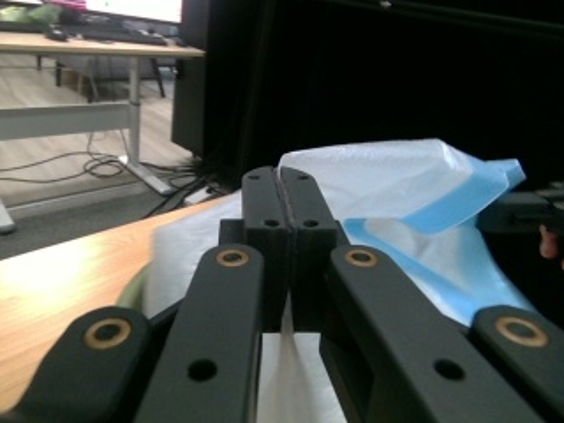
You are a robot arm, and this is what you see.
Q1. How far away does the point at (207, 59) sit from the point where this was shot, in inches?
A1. Approx. 66 inches.

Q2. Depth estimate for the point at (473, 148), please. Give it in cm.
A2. Approx. 116 centimetres.

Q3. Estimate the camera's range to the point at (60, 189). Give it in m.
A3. Approx. 1.79 metres.

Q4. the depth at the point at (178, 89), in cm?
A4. Approx. 207 centimetres.

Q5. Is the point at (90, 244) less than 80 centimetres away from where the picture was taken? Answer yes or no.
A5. Yes.

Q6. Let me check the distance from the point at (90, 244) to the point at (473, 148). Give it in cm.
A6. Approx. 106 centimetres.

